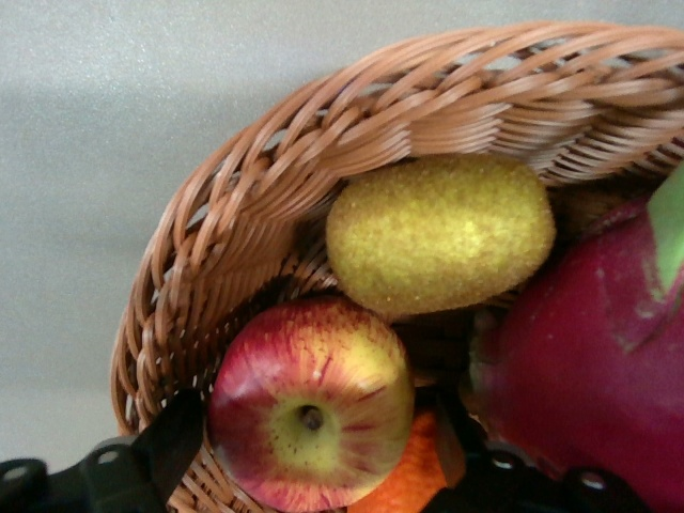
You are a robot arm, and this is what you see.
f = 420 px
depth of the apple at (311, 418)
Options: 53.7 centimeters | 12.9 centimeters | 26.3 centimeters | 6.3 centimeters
12.9 centimeters
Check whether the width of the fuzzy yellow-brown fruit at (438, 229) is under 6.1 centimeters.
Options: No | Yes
Yes
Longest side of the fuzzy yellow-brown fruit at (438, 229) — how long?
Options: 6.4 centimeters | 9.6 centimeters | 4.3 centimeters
6.4 centimeters
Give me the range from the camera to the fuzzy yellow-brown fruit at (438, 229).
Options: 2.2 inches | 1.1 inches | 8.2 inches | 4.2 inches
4.2 inches
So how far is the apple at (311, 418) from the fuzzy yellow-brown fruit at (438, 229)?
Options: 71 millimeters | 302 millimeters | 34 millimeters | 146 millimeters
71 millimeters
